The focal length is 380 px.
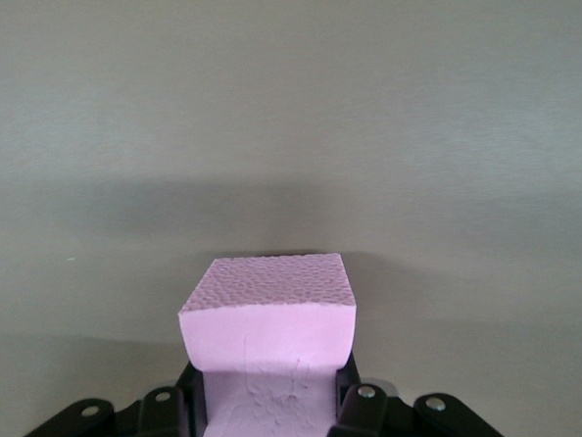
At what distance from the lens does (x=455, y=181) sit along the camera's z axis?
0.192 metres

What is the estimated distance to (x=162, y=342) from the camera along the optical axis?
0.719 feet

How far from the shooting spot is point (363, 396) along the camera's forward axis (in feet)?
0.367

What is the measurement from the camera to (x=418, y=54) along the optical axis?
0.187 meters

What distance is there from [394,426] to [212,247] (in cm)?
13.6

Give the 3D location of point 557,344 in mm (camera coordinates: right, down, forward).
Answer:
(140, 66, 194)

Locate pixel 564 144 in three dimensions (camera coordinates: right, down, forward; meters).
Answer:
(0.136, -0.037, 0.183)

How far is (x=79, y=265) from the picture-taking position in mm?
222

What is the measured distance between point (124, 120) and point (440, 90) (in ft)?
0.549

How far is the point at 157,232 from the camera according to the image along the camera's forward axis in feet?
0.701

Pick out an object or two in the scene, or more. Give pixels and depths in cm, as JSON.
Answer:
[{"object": "pink block", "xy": [269, 322], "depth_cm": 12.5}]

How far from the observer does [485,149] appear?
188 mm

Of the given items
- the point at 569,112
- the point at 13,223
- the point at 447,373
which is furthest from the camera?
the point at 13,223

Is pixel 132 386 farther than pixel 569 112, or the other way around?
pixel 132 386

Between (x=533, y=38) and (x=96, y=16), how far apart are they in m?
0.224

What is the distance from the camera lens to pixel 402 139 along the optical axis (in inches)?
7.57

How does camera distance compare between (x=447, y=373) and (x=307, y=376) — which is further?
(x=447, y=373)

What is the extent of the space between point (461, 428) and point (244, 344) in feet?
0.224
